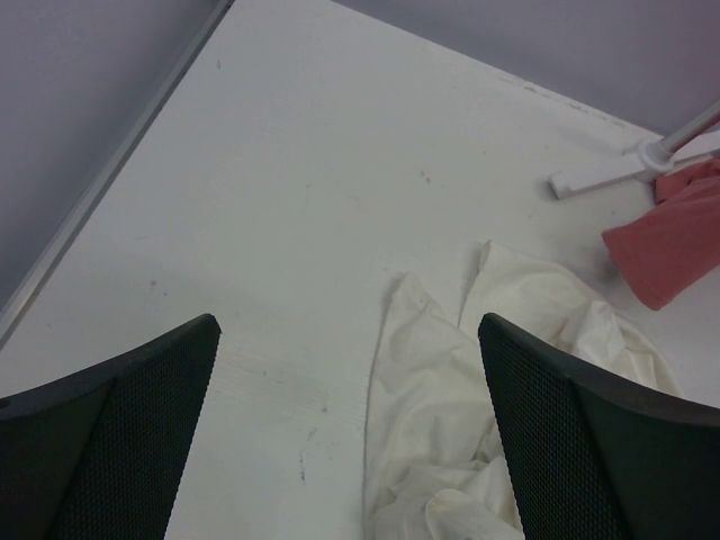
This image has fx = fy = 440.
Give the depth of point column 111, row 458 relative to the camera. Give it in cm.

Roughly 8.7 cm.

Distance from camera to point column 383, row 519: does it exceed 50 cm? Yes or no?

No.

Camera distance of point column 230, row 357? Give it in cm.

I'd say 38.7 cm.

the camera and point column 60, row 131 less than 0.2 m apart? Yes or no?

No.

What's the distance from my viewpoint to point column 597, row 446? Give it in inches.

I'd say 3.2 in.

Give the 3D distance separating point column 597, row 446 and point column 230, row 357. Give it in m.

~0.350 m

